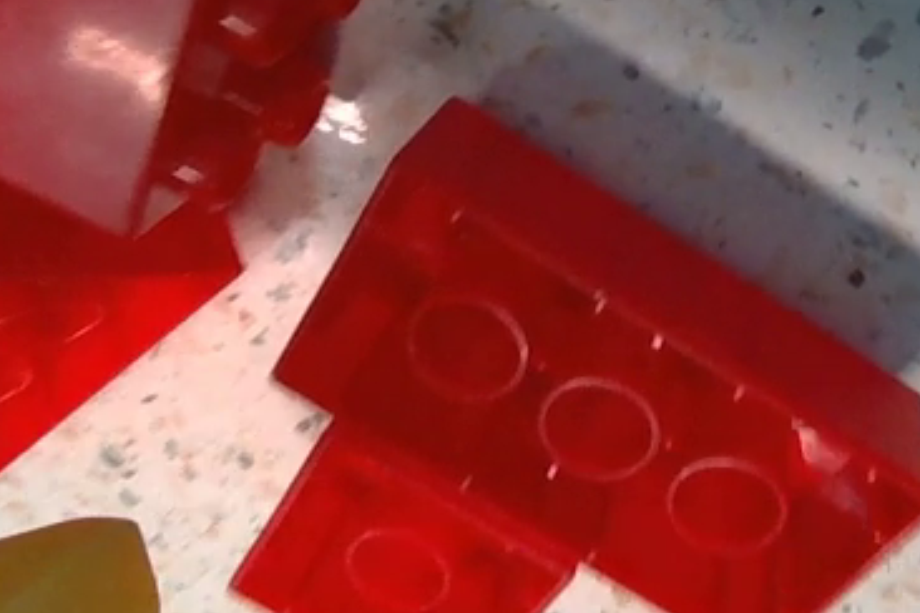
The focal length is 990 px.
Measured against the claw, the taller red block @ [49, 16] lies left.
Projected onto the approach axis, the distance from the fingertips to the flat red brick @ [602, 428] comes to 1.4cm.
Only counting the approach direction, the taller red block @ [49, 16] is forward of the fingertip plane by 1.1cm.
